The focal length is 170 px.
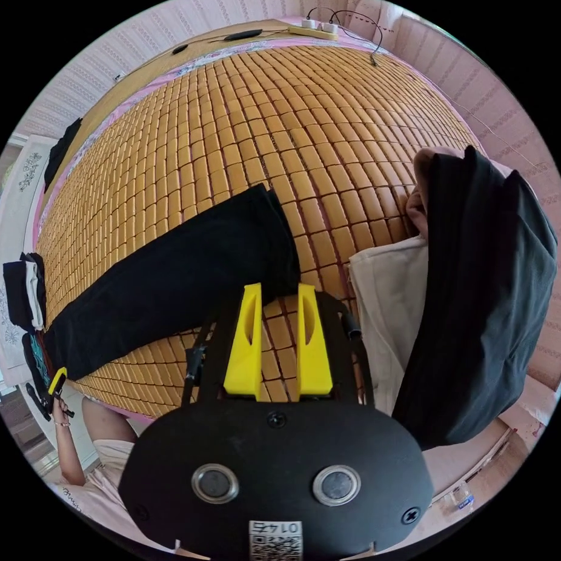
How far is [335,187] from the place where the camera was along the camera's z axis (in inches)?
7.72

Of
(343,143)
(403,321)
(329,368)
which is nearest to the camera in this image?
(329,368)

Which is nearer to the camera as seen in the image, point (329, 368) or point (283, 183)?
point (329, 368)

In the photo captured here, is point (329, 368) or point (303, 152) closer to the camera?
point (329, 368)

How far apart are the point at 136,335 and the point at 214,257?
0.654 ft

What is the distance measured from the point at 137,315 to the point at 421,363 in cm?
36.3

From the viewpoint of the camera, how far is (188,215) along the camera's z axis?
213 mm

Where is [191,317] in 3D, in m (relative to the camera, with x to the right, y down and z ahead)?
(-0.119, 0.048, 0.205)

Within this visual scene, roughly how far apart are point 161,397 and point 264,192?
0.387 m

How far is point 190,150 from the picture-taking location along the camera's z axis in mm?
216

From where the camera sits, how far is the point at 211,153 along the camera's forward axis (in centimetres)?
21.2

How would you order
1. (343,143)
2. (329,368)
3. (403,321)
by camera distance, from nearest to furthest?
(329,368), (403,321), (343,143)

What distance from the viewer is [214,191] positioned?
0.210 m

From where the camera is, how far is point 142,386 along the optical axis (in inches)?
8.90

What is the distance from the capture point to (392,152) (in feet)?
0.620

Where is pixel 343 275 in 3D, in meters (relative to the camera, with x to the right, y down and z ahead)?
(0.076, -0.006, 0.197)

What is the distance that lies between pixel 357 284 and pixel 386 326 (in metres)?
0.060

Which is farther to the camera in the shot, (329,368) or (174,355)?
(174,355)

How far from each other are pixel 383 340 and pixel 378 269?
77 mm

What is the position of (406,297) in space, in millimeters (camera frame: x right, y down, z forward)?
(140, 18, 158)

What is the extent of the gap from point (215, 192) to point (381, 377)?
334 mm

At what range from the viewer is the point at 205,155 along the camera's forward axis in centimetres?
21.5

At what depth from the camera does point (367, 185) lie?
0.627ft
